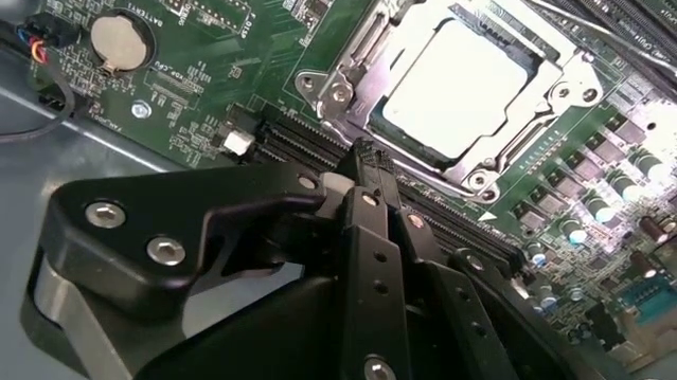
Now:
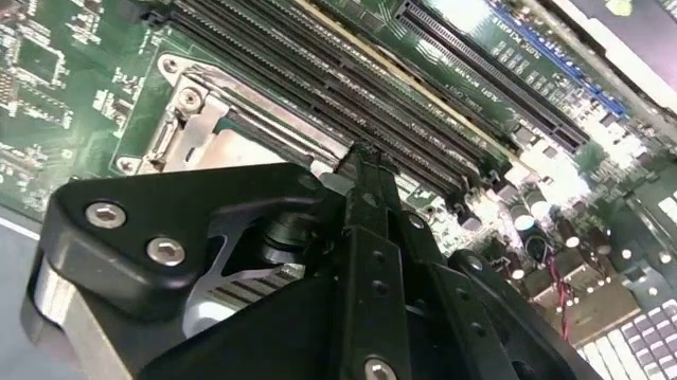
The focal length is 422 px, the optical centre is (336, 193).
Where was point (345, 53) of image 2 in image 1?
out of view
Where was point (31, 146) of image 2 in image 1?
[194, 64]
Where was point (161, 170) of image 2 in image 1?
[353, 86]
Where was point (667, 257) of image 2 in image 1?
out of view
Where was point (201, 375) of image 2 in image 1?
on the gripper
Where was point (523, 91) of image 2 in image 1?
out of view
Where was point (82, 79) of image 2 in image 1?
out of view
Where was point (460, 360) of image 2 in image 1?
on the gripper
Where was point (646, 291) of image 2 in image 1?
out of view
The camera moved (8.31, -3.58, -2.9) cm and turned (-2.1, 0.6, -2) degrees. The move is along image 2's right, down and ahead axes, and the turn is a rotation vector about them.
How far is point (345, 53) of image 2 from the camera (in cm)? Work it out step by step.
Same point in image 1: out of view, so can't triangulate
Depth ≈ 15.2 cm
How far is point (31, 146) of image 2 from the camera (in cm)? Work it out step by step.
Same point in image 1: (194, 64)
Lens distortion: small
Without the rotation = (194, 64) rotated by (2.1, -0.6, 2) degrees = (192, 41)
Shift in x = 192 − 31 = 161 px
Pixels from centre = 192 − 336 = -144 px
Depth = (focal length × move right − pixels from centre × move ahead) ÷ shift = (422 × 8.31 − (-144) × (-2.9)) ÷ 161 = (3506.82 − 417.6) ÷ 161 = 3089.22 ÷ 161 = 19.2 cm
